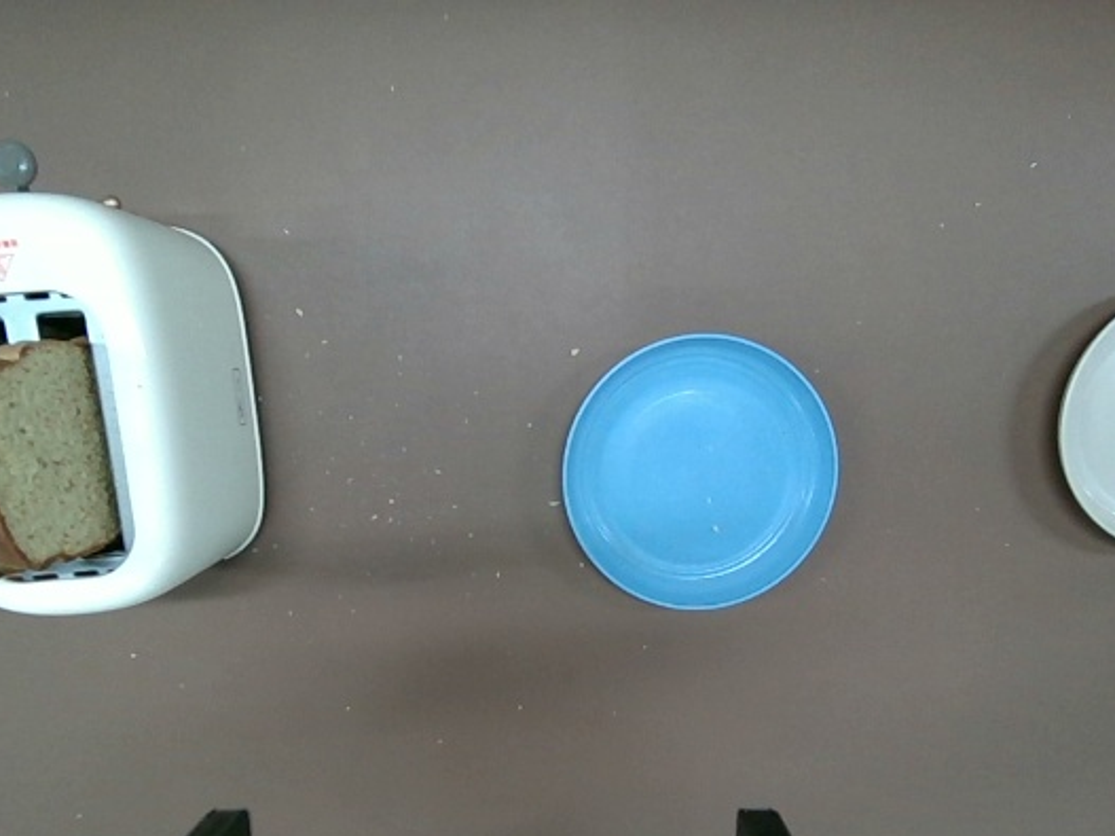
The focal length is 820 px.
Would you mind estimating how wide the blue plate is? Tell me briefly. I'd say 197 mm.
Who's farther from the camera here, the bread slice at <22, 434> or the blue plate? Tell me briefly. That's the blue plate.
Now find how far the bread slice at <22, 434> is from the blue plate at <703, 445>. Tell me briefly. Approximately 421 mm.
